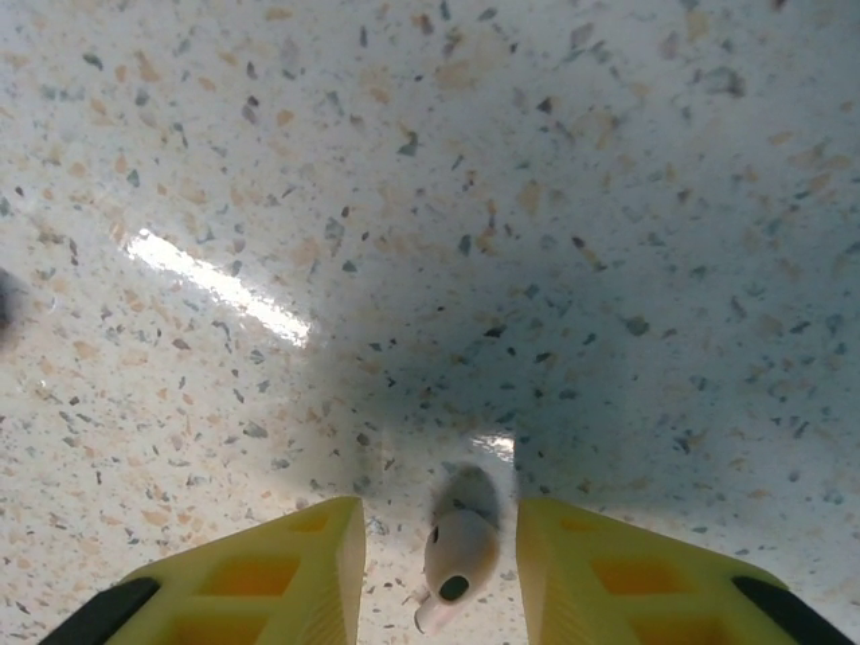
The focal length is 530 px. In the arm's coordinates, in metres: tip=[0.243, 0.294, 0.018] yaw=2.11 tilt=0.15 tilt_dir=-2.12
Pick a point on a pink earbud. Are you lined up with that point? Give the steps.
Pink earbud: pixel (460, 548)
Spot straight below the gripper: (440, 518)
Offset right in the picture ≈ 0.004 m
Offset up in the picture ≈ -0.003 m
Picture right, in the arm's axes = (cos(yaw), sin(yaw)) = (cos(2.11), sin(2.11)) = (-0.513, 0.858)
Picture up, in the arm's axes = (-sin(yaw), cos(yaw)) = (-0.858, -0.513)
Move = offset right * picture right + offset up * picture up = 0.004 * (-0.513, 0.858) + (-0.003) * (-0.858, -0.513) = (0.001, 0.005) m
Goal = tip + move = (0.243, 0.294) + (0.001, 0.005) = (0.244, 0.299) m
Distance to move = sqrt(0.001^2 + 0.005^2) = 0.005 m
Lined up (within 0.02 m)? 0.005 < 0.02, so yes
